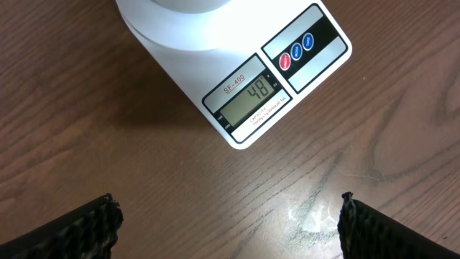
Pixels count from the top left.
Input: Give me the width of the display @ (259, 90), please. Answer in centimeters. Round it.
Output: 2 centimeters
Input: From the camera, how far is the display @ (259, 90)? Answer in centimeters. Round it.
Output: 22 centimeters
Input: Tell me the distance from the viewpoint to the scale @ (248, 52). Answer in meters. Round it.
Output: 0.21 meters
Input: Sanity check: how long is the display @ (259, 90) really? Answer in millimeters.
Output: 51 millimeters
